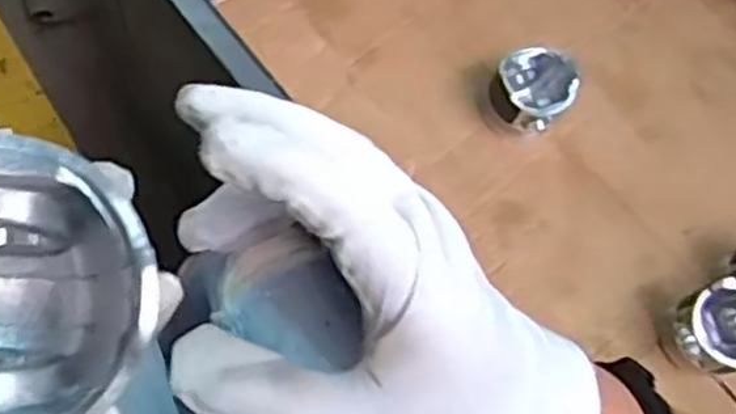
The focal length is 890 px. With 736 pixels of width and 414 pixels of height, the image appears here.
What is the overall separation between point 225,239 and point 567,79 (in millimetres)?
706

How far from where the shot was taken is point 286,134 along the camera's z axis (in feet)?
0.86

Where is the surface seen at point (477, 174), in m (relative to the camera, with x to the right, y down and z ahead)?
(0.117, -0.036, 0.976)

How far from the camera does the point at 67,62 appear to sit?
125.9 cm

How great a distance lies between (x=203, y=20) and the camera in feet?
1.95

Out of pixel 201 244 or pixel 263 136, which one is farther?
pixel 201 244

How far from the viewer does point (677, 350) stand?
3.072 feet

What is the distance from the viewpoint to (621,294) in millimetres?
955

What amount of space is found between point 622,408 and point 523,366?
0.07m

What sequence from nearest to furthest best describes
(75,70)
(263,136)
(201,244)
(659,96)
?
(263,136) < (201,244) < (659,96) < (75,70)

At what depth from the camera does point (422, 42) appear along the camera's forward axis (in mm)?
1008

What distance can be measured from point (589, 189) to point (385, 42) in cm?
27.5

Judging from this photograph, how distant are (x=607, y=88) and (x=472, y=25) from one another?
168 millimetres

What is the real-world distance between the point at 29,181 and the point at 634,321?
81.2cm

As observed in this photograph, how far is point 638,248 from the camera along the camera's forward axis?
0.98 m

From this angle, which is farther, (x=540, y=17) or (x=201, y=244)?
(x=540, y=17)

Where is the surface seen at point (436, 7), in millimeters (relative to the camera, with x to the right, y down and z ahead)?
(79, -233, 1030)

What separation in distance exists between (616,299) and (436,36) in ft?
1.13

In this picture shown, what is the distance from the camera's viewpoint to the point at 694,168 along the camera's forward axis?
3.263 feet

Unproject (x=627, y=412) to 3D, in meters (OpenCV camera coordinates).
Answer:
(0.097, 0.077, 0.353)

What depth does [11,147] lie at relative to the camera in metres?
0.22

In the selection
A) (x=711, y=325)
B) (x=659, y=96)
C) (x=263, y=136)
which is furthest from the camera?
(x=659, y=96)

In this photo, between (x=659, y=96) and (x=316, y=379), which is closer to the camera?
(x=316, y=379)
